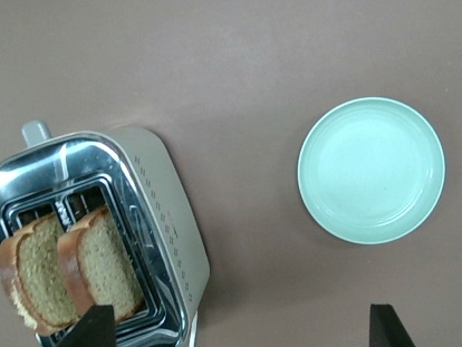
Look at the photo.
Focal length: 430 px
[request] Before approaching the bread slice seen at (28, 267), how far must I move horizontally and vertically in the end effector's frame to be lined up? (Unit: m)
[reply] Shift 0.212m to the left and 0.065m down.
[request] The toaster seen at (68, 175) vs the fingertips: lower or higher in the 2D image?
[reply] In the 2D image, the toaster seen at (68, 175) appears higher than the fingertips.
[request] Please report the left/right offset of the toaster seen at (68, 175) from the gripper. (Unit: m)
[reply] My estimate is 0.186m to the left.
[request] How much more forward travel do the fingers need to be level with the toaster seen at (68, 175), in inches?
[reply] Looks like 10.0in.
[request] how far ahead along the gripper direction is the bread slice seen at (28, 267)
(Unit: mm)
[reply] Around 222mm to go.
